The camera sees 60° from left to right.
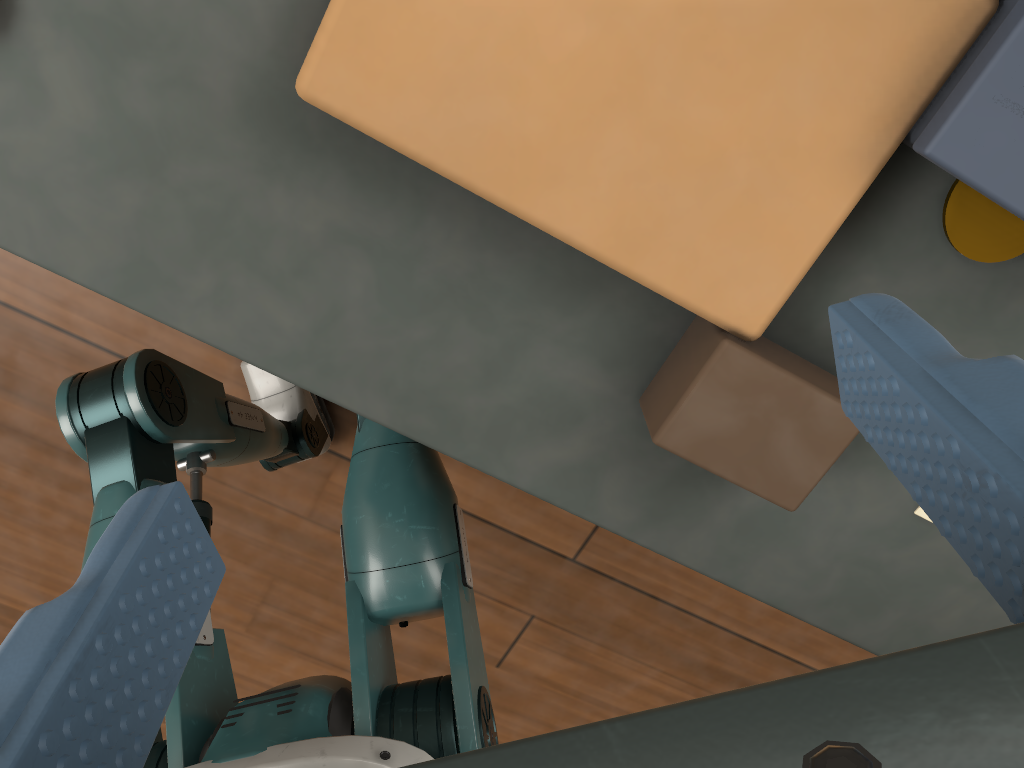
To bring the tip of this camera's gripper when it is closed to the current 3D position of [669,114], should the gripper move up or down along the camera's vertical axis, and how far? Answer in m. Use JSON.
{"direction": "up", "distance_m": 0.152}

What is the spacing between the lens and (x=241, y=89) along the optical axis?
1.668 feet

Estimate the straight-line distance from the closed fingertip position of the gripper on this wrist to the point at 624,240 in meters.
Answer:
0.365

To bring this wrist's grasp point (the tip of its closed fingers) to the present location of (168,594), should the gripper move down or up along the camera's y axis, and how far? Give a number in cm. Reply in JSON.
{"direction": "down", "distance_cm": 2.3}

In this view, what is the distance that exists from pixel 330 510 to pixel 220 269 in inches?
39.87

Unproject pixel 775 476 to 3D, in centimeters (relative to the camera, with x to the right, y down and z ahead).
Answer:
(16.5, 5.8, 55.8)

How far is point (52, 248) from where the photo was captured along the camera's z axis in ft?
1.789

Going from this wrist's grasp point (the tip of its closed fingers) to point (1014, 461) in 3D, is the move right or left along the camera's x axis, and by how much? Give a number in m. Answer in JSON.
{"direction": "right", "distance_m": 0.055}

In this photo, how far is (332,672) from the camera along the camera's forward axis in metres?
1.670

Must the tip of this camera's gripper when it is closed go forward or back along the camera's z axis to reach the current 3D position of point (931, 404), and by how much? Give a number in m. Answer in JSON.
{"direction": "back", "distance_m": 0.042}

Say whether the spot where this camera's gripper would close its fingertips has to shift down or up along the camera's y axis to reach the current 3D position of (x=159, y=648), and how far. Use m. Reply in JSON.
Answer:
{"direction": "down", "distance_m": 0.029}

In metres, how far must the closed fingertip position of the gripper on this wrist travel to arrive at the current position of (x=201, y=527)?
0.056

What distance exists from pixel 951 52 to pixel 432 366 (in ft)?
1.131

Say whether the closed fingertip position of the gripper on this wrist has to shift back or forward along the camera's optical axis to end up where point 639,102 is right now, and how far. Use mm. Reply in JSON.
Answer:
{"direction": "forward", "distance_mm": 316}

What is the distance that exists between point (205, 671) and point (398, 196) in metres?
0.541

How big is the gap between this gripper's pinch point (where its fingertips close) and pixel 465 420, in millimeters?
452

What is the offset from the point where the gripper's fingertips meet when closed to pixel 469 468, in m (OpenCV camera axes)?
(-0.070, 0.130, 1.336)

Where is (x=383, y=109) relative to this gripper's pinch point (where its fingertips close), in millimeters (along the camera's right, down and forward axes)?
(-67, -154, 315)

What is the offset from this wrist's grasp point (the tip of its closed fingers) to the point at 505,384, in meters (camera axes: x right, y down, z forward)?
(-0.004, -0.010, 0.440)

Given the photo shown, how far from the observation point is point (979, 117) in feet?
1.466
